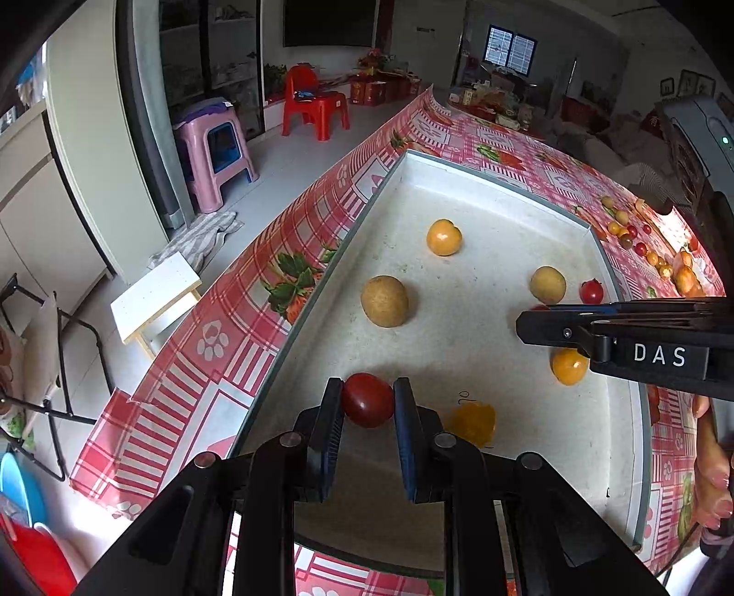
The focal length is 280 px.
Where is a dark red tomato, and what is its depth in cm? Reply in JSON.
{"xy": [367, 400], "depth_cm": 10.9}
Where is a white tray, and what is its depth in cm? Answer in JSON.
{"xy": [459, 192], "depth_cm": 25.1}
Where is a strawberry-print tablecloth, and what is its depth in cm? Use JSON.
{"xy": [239, 321], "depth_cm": 12.7}
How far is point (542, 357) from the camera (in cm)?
15.5
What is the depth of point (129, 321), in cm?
52.8
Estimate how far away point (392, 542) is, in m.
0.093
